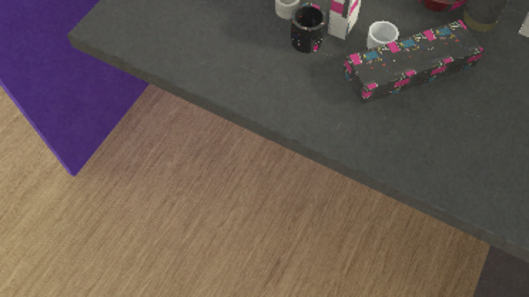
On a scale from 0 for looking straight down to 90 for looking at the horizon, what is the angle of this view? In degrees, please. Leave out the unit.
28
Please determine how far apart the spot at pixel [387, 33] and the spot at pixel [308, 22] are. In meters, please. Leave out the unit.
0.110
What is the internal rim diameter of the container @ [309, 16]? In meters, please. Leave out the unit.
0.038
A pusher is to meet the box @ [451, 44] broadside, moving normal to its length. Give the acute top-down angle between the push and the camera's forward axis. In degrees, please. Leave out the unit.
21
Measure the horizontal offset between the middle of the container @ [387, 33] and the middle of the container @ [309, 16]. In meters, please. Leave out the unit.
0.102
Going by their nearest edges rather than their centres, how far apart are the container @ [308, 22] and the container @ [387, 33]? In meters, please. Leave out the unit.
0.060
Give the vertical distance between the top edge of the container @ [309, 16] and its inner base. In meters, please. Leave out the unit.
0.041
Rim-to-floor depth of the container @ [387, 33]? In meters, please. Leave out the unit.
0.025
